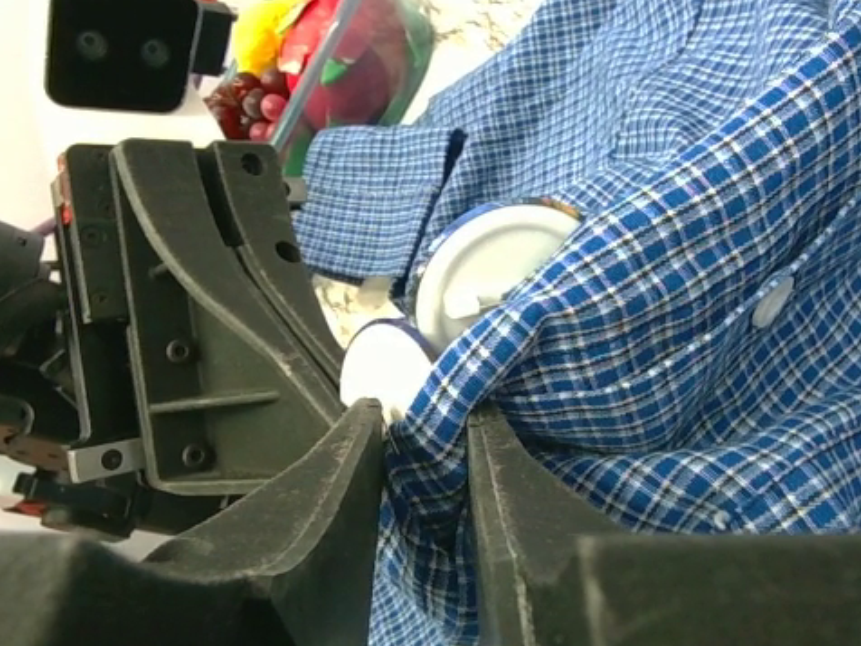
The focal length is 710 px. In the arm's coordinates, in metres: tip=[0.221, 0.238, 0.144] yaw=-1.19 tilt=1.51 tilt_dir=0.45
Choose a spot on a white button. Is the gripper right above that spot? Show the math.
White button: pixel (771, 304)
Going straight down, the gripper lands at: (424, 416)
Error right in the picture ≈ 0.055 m
Error up in the picture ≈ 0.024 m
Picture right, in the arm's axes = (cos(yaw), sin(yaw)) = (cos(-1.19), sin(-1.19)) = (0.372, -0.928)
Picture up, in the arm's axes = (-sin(yaw), cos(yaw)) = (0.928, 0.372)
Move = error right · picture right + error up · picture up = 0.055 · (0.372, -0.928) + 0.024 · (0.928, 0.372) = (0.043, -0.042) m
New position = tip + move = (0.221, 0.238) + (0.043, -0.042) = (0.264, 0.196) m
Distance to move = √(0.043² + (-0.042)²) = 0.060 m
Lined up (within 0.02 m)? 0.060 ≥ 0.02, so no
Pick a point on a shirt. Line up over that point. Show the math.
Shirt: pixel (659, 105)
Going straight down, the gripper lands at: (424, 416)
Error right in the picture ≈ 0.020 m
Error up in the picture ≈ 0.164 m
Picture right, in the arm's axes = (cos(yaw), sin(yaw)) = (cos(-1.19), sin(-1.19)) = (0.372, -0.928)
Picture up, in the arm's axes = (-sin(yaw), cos(yaw)) = (0.928, 0.372)
Move = error right · picture right + error up · picture up = 0.020 · (0.372, -0.928) + 0.164 · (0.928, 0.372) = (0.160, 0.042) m
New position = tip + move = (0.221, 0.238) + (0.160, 0.042) = (0.381, 0.280) m
Distance to move = √(0.160² + 0.042²) = 0.165 m
Lined up before the move (within 0.02 m)? 0.165 ≥ 0.02, so no
